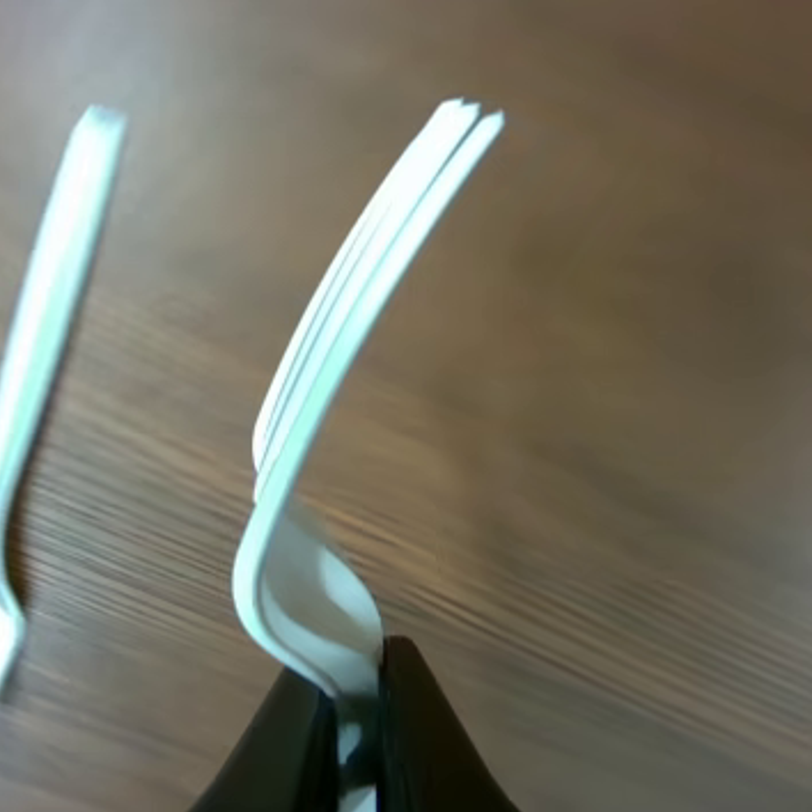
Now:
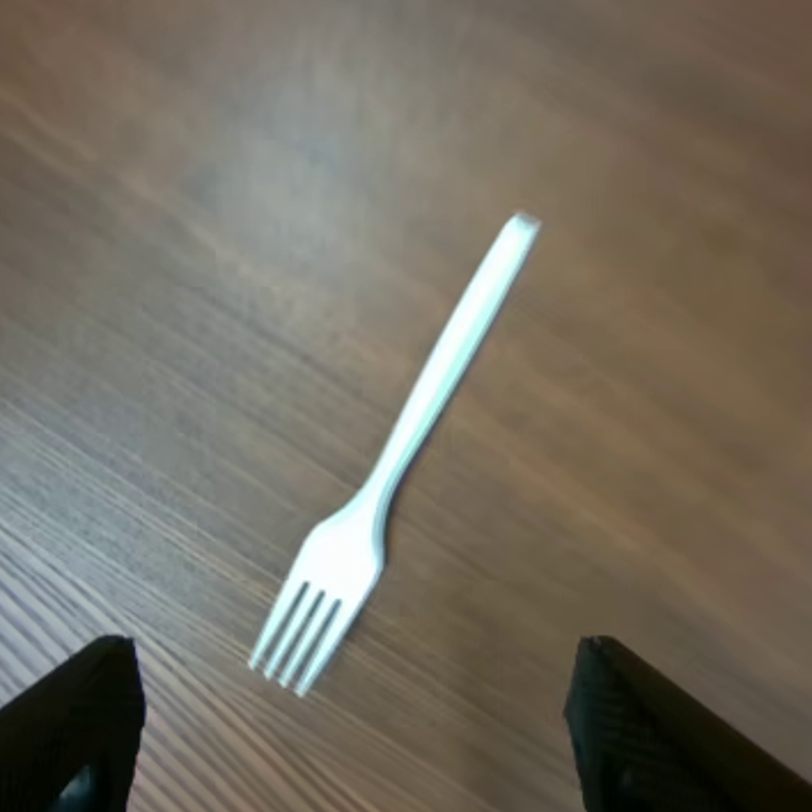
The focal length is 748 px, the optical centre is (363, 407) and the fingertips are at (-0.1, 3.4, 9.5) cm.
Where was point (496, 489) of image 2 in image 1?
[144, 487]
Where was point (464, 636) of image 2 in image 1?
[143, 671]
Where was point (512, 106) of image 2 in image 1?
out of view
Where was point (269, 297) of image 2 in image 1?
out of view
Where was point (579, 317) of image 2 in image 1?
[206, 242]
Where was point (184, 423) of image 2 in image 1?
out of view
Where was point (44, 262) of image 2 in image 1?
out of view
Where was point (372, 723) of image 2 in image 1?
[63, 795]
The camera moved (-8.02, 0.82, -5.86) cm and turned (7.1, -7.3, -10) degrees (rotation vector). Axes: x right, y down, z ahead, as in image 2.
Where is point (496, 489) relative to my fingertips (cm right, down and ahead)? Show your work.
Same point in image 1: (144, 487)
Lens distortion: small
Without the rotation = (144, 487) rotated by (-7.1, 7.3, 10) degrees = (223, 547)
Shift in x = 223 - 496 = -273 px
Pixels from centre = 223 - 363 = -140 px
Depth = (focal length * move right - pixels from centre * move ahead) / shift = (748 * (-8.02) - (-140) * (-5.86)) / (-273) = (-5998.96 - 820.4) / (-273) = -6819.36 / (-273) = 25.0 cm
Right of the camera = (x - centre x) * depth / focal length = (496 - 363) * 25.0 / 748 = 4.4 cm
Down from the camera = (y - centre y) * depth / focal length = (489 - 407) * 25.0 / 748 = 2.7 cm
Offset = (right, down, depth) - fingertips = (4.4, 2.7, 25.0) - (-0.1, 3.4, 9.5) = (4.5, -0.7, 15.5) cm
Would the fingertips close on that exact spot? no
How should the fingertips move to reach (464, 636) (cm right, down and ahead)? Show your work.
Same point in image 1: (143, 671)
Lens distortion: small
Without the rotation = (143, 671) rotated by (-7.1, 7.3, 10) degrees = (184, 734)
Shift in x = 184 - 464 = -280 px
Pixels from centre = 184 - 363 = -179 px
Depth = (focal length * move right - pixels from centre * move ahead) / shift = (748 * (-8.02) - (-179) * (-5.86)) / (-280) = (-5998.96 - 1048.94) / (-280) = -7047.9 / (-280) = 25.2 cm
Right of the camera = (x - centre x) * depth / focal length = (464 - 363) * 25.2 / 748 = 3.4 cm
Down from the camera = (y - centre y) * depth / focal length = (636 - 407) * 25.2 / 748 = 7.7 cm
Offset = (right, down, depth) - fingertips = (3.4, 7.7, 25.2) - (-0.1, 3.4, 9.5) = (3.5, 4.3, 15.7) cm
Would the fingertips close on that exact spot? no
